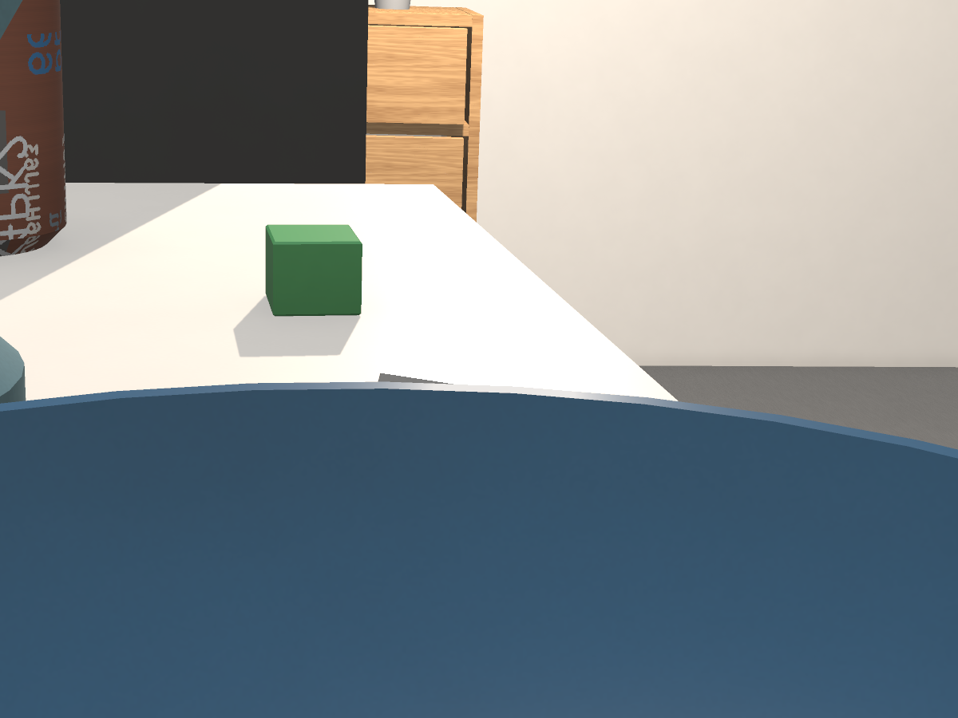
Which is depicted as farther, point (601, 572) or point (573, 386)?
point (573, 386)

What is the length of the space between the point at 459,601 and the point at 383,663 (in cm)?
1.1

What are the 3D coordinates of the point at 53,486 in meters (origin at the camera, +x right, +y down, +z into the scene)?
(-0.047, 0.014, 0.176)

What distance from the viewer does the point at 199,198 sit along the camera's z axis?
59.3 cm

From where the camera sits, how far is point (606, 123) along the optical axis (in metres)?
3.46

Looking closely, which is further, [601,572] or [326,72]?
[326,72]

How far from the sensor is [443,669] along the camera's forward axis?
0.18 m

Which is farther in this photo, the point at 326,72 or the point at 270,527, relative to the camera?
the point at 326,72

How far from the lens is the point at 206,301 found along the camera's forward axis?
43.0 cm

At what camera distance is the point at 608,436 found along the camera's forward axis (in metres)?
0.19

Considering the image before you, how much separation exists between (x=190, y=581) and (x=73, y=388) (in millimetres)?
175

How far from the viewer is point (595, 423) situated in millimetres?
187

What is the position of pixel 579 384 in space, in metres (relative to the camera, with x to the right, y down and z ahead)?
(0.023, 0.006, 0.362)

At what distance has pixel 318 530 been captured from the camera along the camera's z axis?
18.4 cm

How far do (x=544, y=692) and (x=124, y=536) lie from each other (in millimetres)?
50

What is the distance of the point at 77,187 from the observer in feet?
1.99

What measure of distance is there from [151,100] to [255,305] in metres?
0.51
